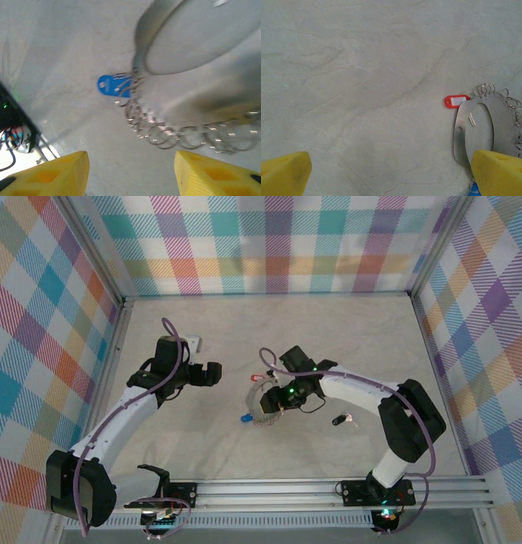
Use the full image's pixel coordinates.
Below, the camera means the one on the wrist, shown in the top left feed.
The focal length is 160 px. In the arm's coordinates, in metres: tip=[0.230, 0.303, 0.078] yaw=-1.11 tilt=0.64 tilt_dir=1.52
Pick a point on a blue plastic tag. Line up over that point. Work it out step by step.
Blue plastic tag: pixel (109, 86)
Going straight down, the gripper lands at: (170, 125)
Gap right in the image ≈ -0.063 m
Gap up in the image ≈ 0.036 m
Image right, in the arm's axes = (cos(yaw), sin(yaw)) = (cos(-1.11), sin(-1.11)) = (0.445, -0.896)
Image up, in the arm's axes = (-sin(yaw), cos(yaw)) = (0.896, 0.445)
Move = gap right · image right + gap up · image up = -0.063 · (0.445, -0.896) + 0.036 · (0.896, 0.445) = (0.004, 0.072) m
Target = tip + move = (0.230, 0.303) + (0.004, 0.072) = (0.234, 0.375) m
Distance to move = √(0.004² + 0.072²) = 0.072 m
Lined up before moving (within 0.02 m)? 0.072 ≥ 0.02, so no
